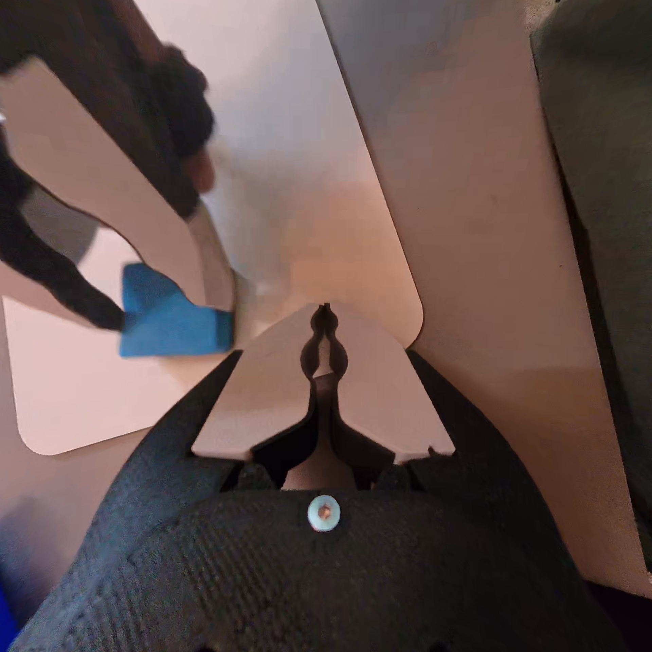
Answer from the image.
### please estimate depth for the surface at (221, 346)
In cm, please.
13.3 centimeters from the camera.

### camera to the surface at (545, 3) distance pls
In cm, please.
Around 15.8 centimeters.

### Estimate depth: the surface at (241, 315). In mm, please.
The surface at (241, 315) sits about 151 millimeters away.

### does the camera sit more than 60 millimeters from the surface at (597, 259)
yep

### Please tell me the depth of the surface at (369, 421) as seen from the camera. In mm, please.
Looks like 71 millimeters.

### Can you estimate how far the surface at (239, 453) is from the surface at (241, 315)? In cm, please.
Straight line: 9.8 centimeters.

